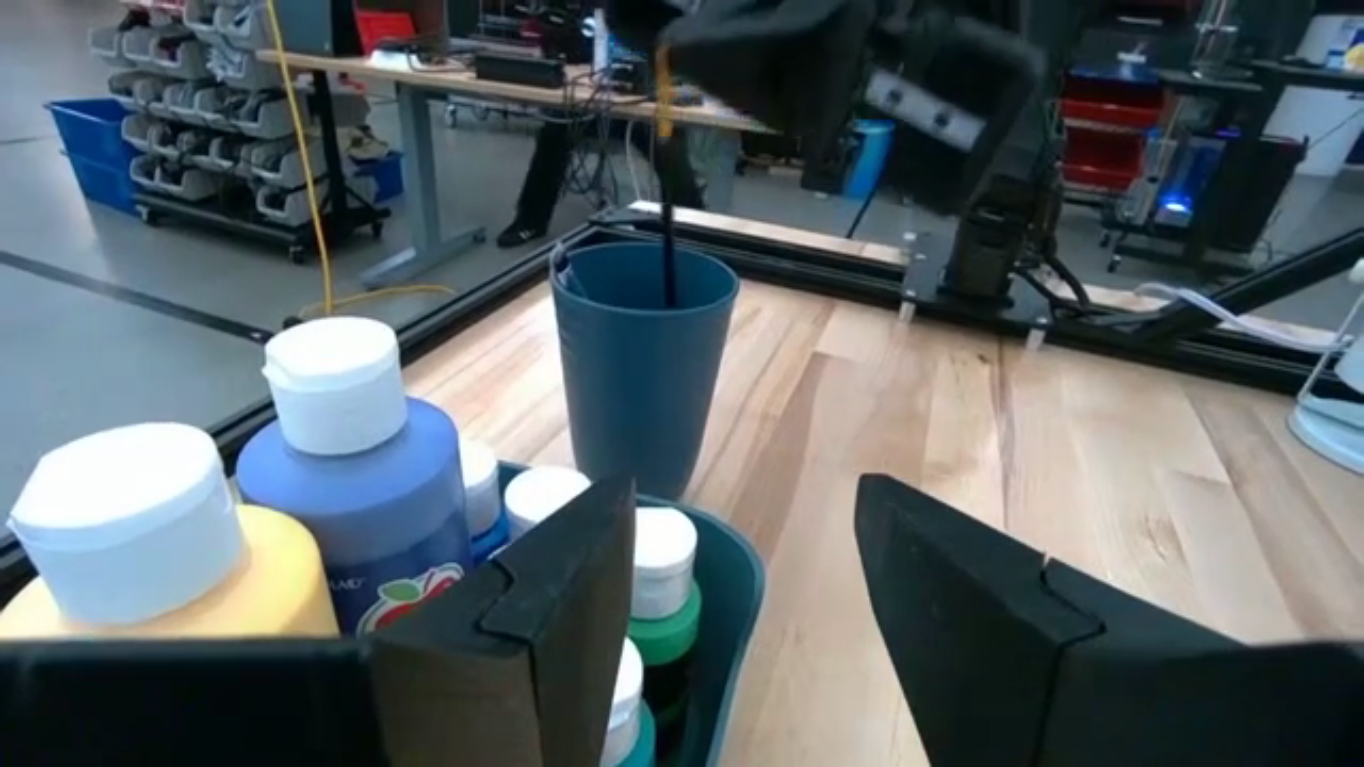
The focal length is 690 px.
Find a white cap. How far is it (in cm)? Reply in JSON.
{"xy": [124, 525], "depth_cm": 10.2}
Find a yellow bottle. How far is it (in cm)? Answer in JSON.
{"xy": [167, 563], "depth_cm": 10.8}
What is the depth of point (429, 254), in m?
2.810
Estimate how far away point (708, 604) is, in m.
0.237
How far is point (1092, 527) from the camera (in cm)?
37.8
